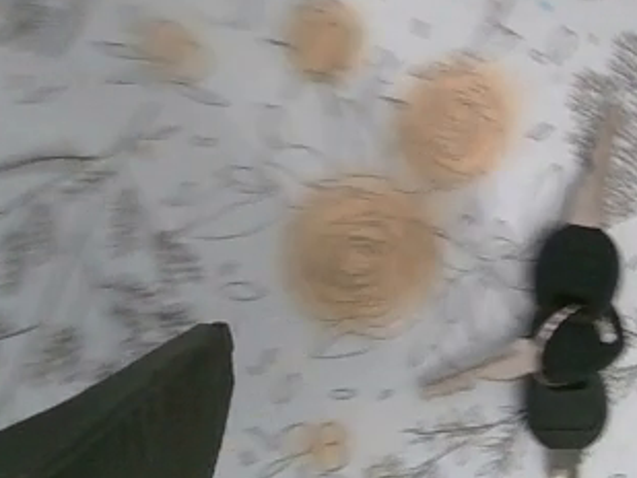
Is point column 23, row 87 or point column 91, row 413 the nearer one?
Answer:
point column 91, row 413
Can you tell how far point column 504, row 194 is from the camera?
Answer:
221 mm
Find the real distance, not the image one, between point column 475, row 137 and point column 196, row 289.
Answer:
81 mm
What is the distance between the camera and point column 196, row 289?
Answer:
234 mm
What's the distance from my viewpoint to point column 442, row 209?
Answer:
223 mm
